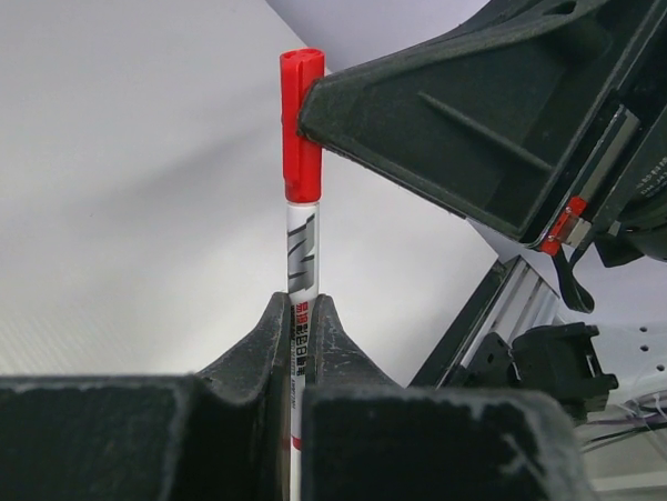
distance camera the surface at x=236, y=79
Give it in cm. Around 57.3 centimetres.
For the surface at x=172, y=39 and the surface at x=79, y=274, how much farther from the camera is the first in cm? Around 20.2 centimetres.
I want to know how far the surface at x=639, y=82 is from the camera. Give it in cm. Around 12.8 centimetres.
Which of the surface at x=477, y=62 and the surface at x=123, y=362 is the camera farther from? The surface at x=123, y=362.
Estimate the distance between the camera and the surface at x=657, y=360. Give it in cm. Around 36.0 centimetres.
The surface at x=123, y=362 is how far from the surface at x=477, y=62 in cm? Around 32.2 centimetres.
